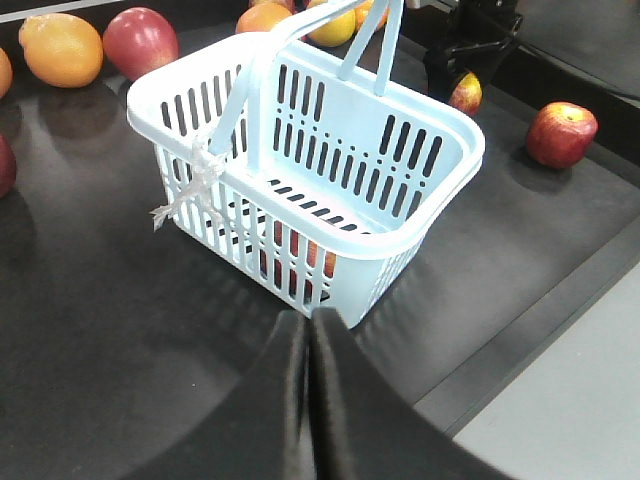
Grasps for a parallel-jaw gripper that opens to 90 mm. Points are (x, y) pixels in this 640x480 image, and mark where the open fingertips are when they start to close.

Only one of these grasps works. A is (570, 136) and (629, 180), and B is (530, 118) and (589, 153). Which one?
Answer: B

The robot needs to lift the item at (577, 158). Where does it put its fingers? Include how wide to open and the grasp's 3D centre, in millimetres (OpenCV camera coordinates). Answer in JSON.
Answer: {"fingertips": [[523, 122], [596, 150]], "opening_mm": 90, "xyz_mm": [320, -107, 611]}

